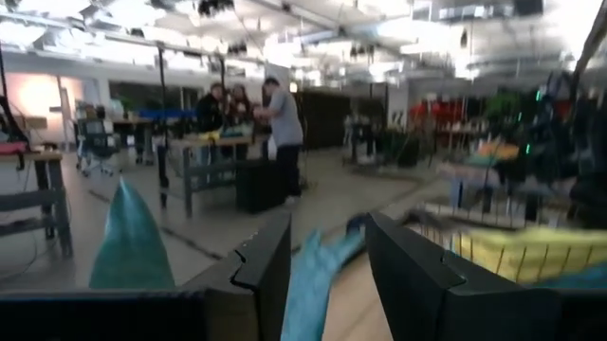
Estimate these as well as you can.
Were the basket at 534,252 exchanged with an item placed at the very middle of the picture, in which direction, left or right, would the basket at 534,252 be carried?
Left
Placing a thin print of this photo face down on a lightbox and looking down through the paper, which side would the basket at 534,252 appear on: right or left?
Left
